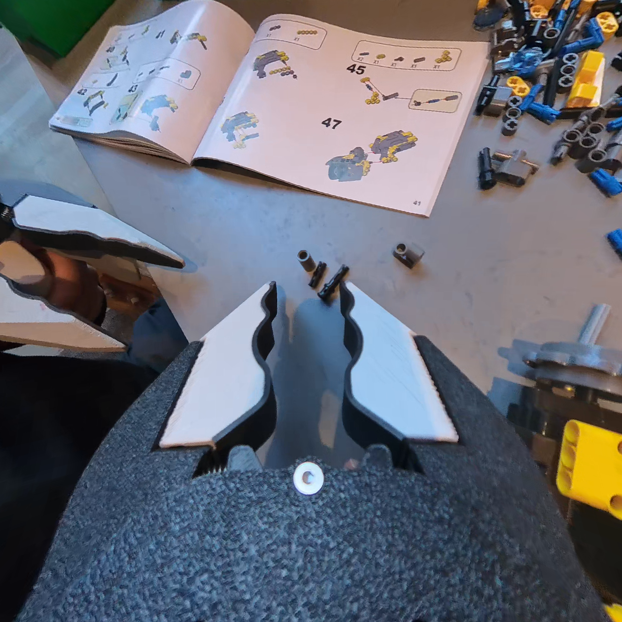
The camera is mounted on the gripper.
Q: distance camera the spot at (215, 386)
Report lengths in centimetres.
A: 7.5 cm from the camera.
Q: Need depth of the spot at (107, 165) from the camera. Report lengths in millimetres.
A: Depth: 230 mm.
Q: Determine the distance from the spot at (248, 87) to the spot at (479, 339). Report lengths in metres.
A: It's about 0.227 m.
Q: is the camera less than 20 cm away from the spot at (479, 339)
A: yes
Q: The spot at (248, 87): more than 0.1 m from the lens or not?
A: yes
